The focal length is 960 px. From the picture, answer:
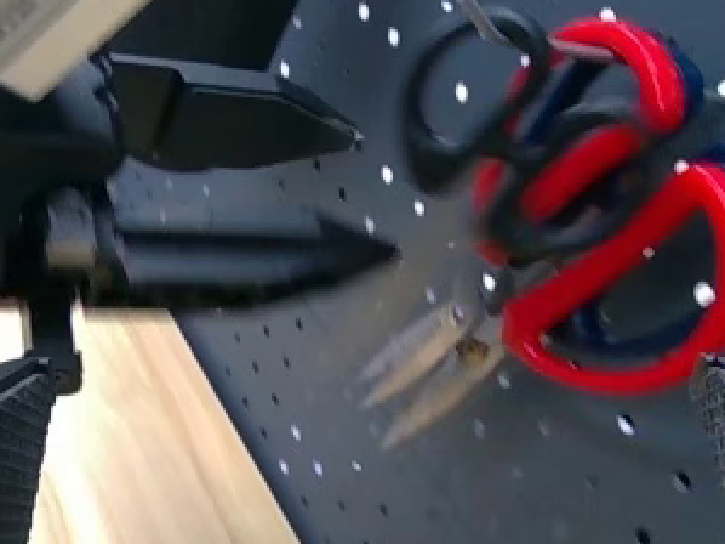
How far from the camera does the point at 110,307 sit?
194 millimetres

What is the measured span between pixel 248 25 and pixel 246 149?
7.8 cm

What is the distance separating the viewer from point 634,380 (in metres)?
0.241

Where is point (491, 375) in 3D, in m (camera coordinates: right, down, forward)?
(0.042, 0.034, 0.315)

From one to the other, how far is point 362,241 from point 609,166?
0.066 m

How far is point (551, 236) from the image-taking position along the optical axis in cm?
26.0

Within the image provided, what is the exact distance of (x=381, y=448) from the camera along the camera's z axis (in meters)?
0.379

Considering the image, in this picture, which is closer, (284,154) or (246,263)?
(246,263)

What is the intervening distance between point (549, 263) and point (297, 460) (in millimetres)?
212

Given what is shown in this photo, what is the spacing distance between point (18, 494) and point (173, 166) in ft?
0.622

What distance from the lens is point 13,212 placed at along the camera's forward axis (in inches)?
7.33

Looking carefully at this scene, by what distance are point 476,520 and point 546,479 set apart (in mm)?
41

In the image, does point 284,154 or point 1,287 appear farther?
point 284,154

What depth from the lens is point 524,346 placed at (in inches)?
10.49

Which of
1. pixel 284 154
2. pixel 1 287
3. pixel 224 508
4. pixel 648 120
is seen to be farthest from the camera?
pixel 224 508

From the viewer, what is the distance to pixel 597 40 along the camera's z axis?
244 millimetres

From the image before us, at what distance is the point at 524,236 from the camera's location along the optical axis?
0.263 m

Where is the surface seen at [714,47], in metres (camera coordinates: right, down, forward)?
(0.084, -0.054, 0.238)

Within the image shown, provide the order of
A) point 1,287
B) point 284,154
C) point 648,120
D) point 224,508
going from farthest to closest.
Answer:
point 224,508 → point 284,154 → point 648,120 → point 1,287

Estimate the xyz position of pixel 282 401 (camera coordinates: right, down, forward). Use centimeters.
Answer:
(-3.8, 6.2, 45.0)

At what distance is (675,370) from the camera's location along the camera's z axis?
232 mm

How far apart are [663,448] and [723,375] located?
0.163m
